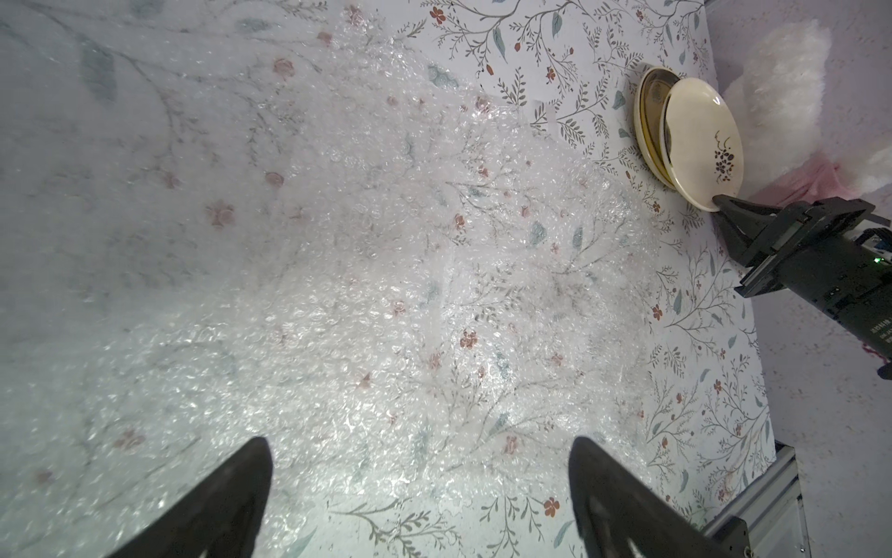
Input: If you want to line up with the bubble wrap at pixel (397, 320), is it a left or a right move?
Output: Left.
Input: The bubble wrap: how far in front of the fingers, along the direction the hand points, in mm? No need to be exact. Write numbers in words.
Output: One hundred twenty-nine millimetres.
